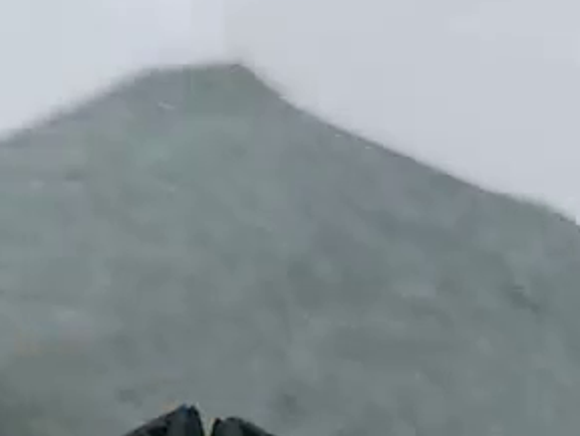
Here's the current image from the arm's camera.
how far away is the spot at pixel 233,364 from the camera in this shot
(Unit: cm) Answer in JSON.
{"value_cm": 38.1}
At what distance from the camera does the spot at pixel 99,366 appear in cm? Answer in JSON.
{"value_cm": 37.9}
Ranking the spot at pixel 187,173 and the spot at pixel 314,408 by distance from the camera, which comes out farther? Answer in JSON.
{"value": "spot at pixel 187,173"}
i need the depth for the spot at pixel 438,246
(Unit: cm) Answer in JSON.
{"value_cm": 45.2}
